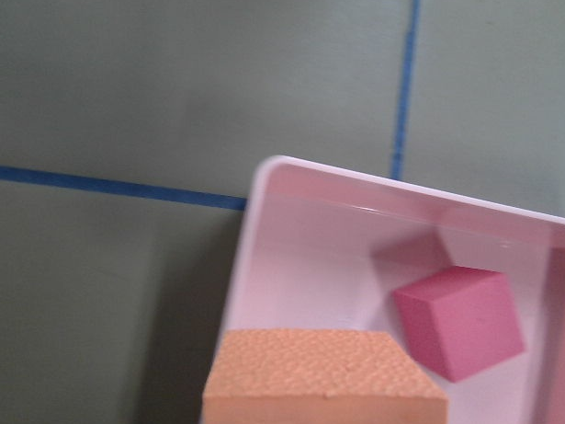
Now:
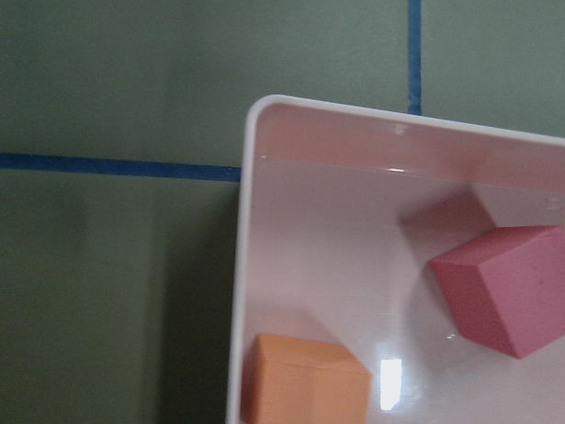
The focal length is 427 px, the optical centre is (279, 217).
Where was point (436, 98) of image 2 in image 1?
[416, 149]
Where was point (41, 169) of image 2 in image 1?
[59, 185]
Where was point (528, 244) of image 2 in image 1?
[475, 290]
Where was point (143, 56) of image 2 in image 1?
[160, 89]
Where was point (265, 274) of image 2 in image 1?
[251, 292]
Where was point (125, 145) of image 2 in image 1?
[137, 169]
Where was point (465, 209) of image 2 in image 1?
[428, 248]
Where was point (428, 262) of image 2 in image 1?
[391, 292]
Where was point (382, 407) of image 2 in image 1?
hidden
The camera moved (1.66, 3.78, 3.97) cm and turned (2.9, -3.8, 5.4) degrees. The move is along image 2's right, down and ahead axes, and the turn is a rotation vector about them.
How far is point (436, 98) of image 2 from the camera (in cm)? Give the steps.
Same point in image 1: (416, 149)
Lens distortion: small
Without the rotation = (416, 149) rotated by (-2.9, 3.8, -5.4) degrees = (441, 156)
Shift in y = 156 - 98 = 58 px
Pixels from centre = 156 - 217 = -61 px
Depth = (focal length * move down - pixels from centre * move ahead) / shift = (427 * 3.78 - (-61) * 3.97) / 58 = (1614.06 - (-242.17)) / 58 = 1856.23 / 58 = 32.0 cm
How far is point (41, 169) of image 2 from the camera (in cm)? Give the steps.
Same point in image 1: (59, 185)
Lens distortion: small
Without the rotation = (59, 185) rotated by (-2.9, 3.8, -5.4) degrees = (93, 226)
Shift in y = 226 - 169 = 57 px
Pixels from centre = 226 - 217 = 9 px
Depth = (focal length * move down - pixels from centre * move ahead) / shift = (427 * 3.78 - 9 * 3.97) / 57 = (1614.06 - 35.73) / 57 = 1578.33 / 57 = 27.7 cm
